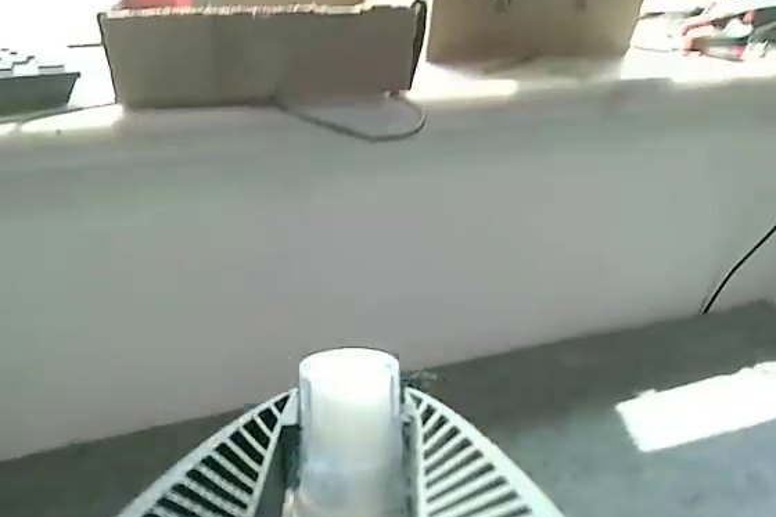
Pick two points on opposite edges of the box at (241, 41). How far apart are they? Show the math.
True size ≈ 17.3 cm
Endpoints: (105, 48), (414, 34)
Size in pixels = √((414 - 105)² + (48 - 34)²) = 309 px
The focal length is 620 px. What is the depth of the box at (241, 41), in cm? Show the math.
Depth = focal length × true size / size in pixels = 620 × 17.3 / 309 = 34.7 cm
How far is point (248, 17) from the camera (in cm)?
34.7
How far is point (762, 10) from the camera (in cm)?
48.6
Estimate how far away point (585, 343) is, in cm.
64.3
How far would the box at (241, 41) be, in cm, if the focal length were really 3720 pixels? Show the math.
Depth = focal length × true size / size in pixels = 3720 × 17.3 / 309 = 208.3 cm
